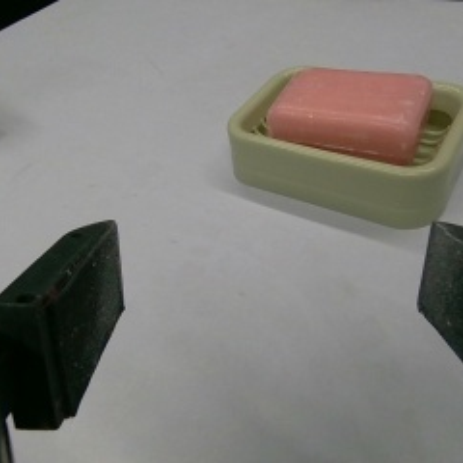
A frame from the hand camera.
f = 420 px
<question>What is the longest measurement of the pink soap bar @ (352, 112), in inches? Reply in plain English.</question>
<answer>It's about 2.9 inches long.</answer>
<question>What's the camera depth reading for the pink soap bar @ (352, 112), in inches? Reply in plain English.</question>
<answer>8.1 inches or so.</answer>
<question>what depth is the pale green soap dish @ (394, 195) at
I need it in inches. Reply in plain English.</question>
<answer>7.7 inches, roughly.</answer>
